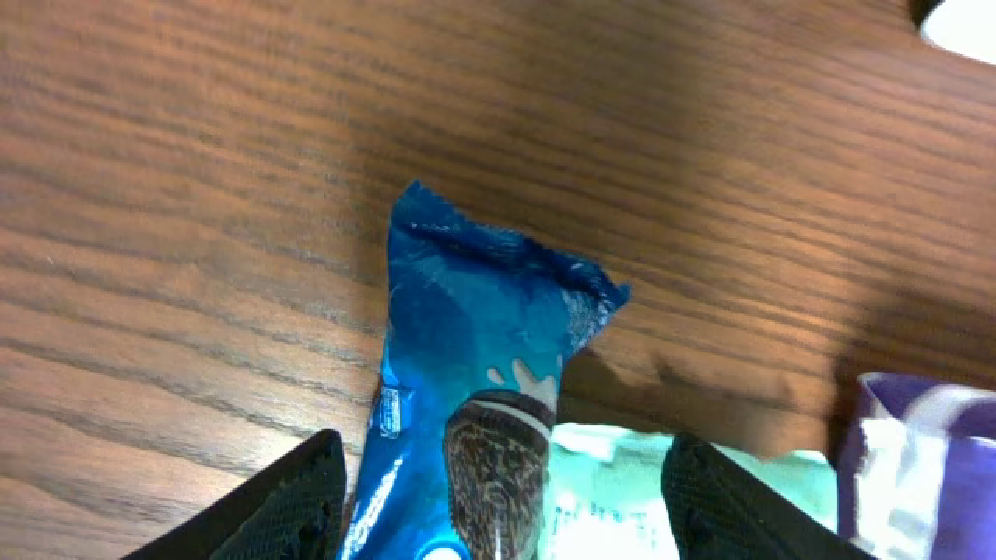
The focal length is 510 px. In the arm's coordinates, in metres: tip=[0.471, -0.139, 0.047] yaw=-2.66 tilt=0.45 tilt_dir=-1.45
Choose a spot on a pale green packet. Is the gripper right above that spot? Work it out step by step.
Pale green packet: pixel (603, 500)
Where the gripper would land: (489, 441)
Gap right in the image: about 0.027 m
Gap up in the image: about -0.017 m
Image right, in the arm's axes = (cos(yaw), sin(yaw)) = (cos(-2.66), sin(-2.66)) = (-0.886, -0.463)
Image up, in the arm's axes = (-sin(yaw), cos(yaw)) = (0.463, -0.886)
Move = gap right * image right + gap up * image up = 0.027 * (-0.886, -0.463) + (-0.017) * (0.463, -0.886) = (-0.032, 0.003) m
New position = tip + move = (0.471, -0.139) + (-0.032, 0.003) = (0.439, -0.136) m
Distance to move = sqrt((-0.032)^2 + 0.003^2) = 0.032 m
Lined up (within 0.02 m)? 0.032 >= 0.02, so no
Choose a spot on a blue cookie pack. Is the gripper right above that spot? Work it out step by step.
Blue cookie pack: pixel (503, 304)
Where the gripper would land: (489, 441)
Gap right in the image: about 0.003 m
Gap up in the image: about 0.028 m
Image right, in the arm's axes = (cos(yaw), sin(yaw)) = (cos(-2.66), sin(-2.66)) = (-0.886, -0.463)
Image up, in the arm's axes = (-sin(yaw), cos(yaw)) = (0.463, -0.886)
Move = gap right * image right + gap up * image up = 0.003 * (-0.886, -0.463) + 0.028 * (0.463, -0.886) = (0.010, -0.026) m
New position = tip + move = (0.471, -0.139) + (0.010, -0.026) = (0.481, -0.165) m
Distance to move = sqrt(0.010^2 + (-0.026)^2) = 0.028 m
Lined up (within 0.02 m)? 0.028 >= 0.02, so no
